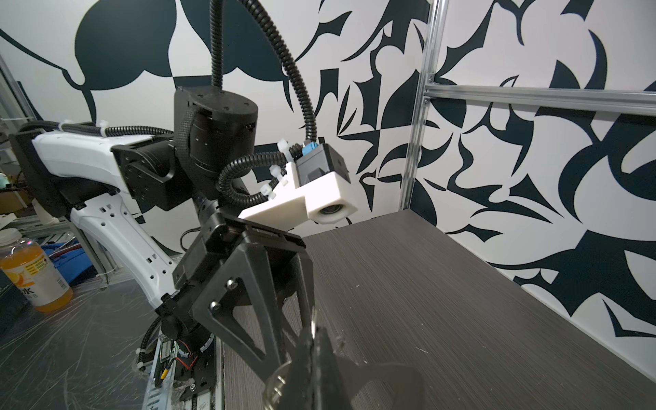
Looking through the camera, pixel column 261, row 46 is about 57.5 cm away.
Looking through the camera, pixel column 573, row 265 is about 50.0 cm away.
Looking through the camera, pixel column 543, row 117 is about 50.7 cm away.
Looking through the camera, pixel column 155, row 251 is about 40.0 cm away.
Looking through the camera, pixel column 109, row 142 is about 27.4 cm away.
